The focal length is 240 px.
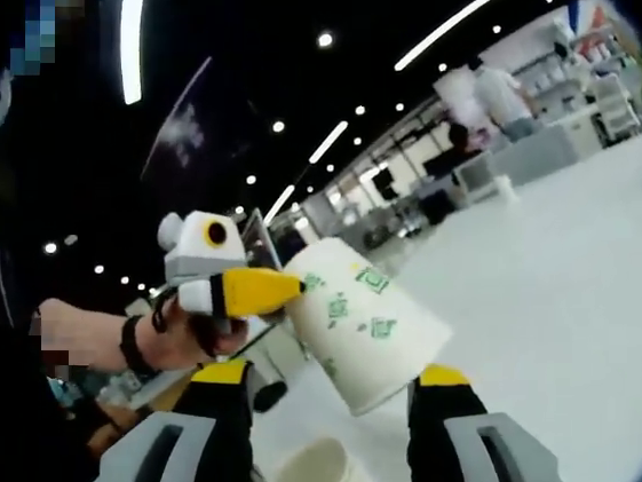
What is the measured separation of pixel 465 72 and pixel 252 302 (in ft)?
17.587

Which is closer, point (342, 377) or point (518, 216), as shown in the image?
point (342, 377)

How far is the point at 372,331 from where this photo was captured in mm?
102

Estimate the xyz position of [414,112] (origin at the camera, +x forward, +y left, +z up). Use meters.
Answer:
(4.550, -2.031, 2.868)

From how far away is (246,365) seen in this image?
93mm

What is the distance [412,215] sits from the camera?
4.682 meters

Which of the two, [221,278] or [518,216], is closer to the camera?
[221,278]

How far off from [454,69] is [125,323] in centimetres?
552.4

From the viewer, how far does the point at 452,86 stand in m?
3.567

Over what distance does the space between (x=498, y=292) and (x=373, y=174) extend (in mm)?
5045

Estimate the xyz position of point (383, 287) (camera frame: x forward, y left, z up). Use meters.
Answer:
(0.116, -0.031, -0.023)

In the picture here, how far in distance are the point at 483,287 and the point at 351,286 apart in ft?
1.344

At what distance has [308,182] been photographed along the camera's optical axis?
554.4 cm

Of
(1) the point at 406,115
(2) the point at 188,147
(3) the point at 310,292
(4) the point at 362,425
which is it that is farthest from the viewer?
(1) the point at 406,115

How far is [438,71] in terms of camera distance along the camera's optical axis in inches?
142.43

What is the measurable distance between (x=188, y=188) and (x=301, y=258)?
2.298 feet

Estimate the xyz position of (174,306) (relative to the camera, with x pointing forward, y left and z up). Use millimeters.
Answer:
(169, 122, -52)

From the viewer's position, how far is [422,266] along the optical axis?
0.717m

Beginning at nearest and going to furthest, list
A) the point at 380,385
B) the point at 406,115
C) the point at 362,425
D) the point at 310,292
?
the point at 380,385, the point at 310,292, the point at 362,425, the point at 406,115

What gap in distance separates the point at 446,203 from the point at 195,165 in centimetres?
419.4

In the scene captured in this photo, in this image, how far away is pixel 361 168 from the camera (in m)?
5.200

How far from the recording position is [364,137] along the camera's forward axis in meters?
5.116

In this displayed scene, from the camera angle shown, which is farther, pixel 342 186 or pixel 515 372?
pixel 342 186
